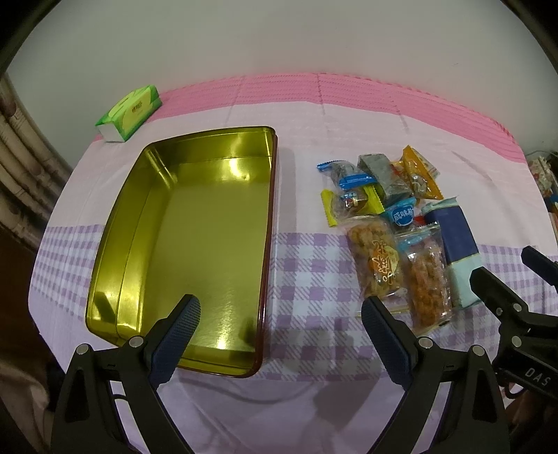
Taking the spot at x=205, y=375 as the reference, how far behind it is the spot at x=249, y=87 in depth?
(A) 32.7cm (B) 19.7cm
B
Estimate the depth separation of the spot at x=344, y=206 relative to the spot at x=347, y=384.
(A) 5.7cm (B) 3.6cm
A
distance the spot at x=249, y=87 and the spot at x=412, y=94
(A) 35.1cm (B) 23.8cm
A
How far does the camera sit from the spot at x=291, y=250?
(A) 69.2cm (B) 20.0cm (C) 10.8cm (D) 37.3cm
B
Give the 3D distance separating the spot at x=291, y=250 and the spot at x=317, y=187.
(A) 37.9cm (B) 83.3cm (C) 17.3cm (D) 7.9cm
D
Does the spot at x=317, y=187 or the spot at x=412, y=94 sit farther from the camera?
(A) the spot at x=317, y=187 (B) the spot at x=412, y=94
B
